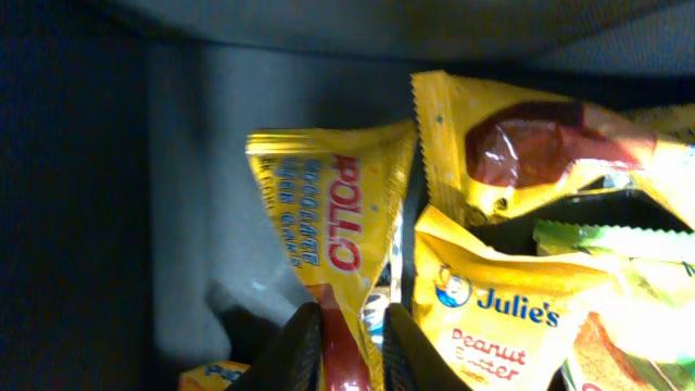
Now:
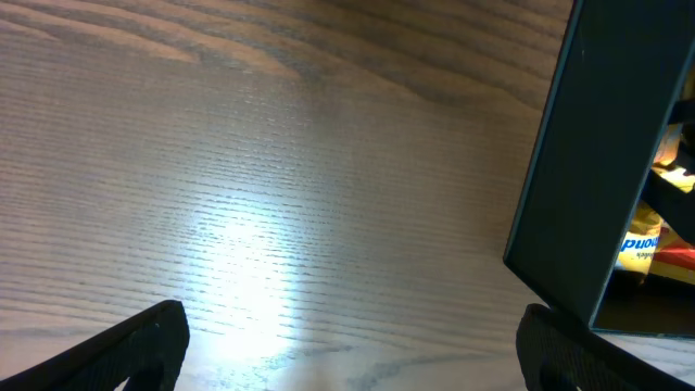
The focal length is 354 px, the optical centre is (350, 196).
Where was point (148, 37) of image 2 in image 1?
out of view
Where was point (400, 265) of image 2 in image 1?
out of view
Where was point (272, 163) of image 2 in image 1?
out of view
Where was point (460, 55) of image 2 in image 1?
out of view
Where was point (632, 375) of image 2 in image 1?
on the gripper
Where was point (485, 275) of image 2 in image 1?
out of view
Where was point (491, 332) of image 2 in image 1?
out of view
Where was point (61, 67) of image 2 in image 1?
out of view
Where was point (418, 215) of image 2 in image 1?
out of view
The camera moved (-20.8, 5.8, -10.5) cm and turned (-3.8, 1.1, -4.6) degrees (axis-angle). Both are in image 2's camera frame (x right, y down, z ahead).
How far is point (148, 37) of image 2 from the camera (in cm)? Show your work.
In image 1: out of view, so can't triangulate
Depth ≈ 19.8 cm
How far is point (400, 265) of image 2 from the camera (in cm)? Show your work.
In image 1: out of view, so can't triangulate
Depth ≈ 24.7 cm
